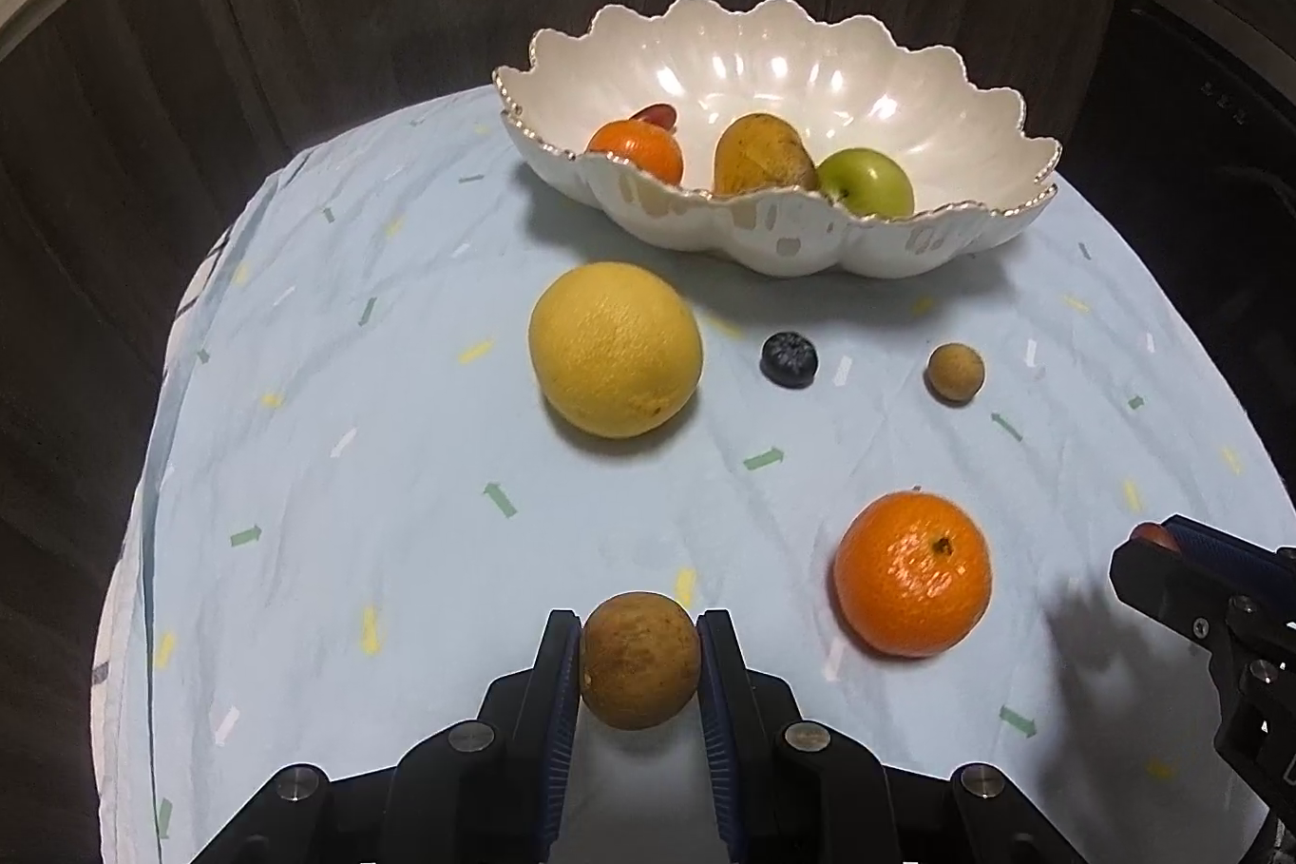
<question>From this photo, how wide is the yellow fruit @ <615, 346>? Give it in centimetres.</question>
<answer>5.1 cm</answer>
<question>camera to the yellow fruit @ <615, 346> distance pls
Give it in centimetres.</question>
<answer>16.5 cm</answer>
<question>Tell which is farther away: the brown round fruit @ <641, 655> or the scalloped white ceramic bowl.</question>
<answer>The scalloped white ceramic bowl</answer>
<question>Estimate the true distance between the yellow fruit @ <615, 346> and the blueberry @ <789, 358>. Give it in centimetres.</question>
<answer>7.2 cm</answer>
